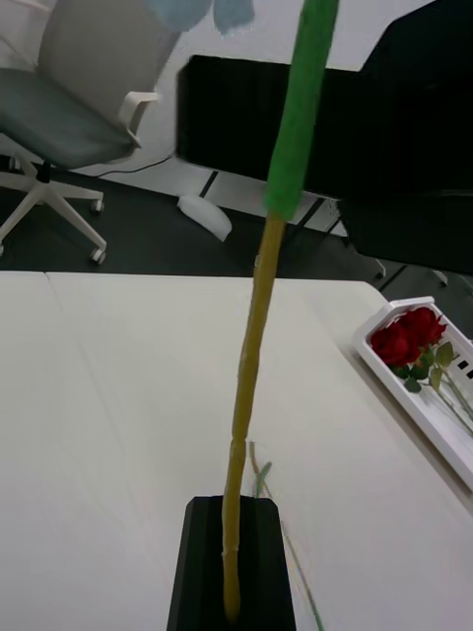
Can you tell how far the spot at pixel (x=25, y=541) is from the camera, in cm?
27.5
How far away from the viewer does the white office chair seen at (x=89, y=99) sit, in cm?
148.1
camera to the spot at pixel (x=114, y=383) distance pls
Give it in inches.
16.1
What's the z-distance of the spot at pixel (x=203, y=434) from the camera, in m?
0.424
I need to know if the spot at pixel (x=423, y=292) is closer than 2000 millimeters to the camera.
Nope.
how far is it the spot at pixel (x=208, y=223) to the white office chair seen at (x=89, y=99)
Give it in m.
1.023
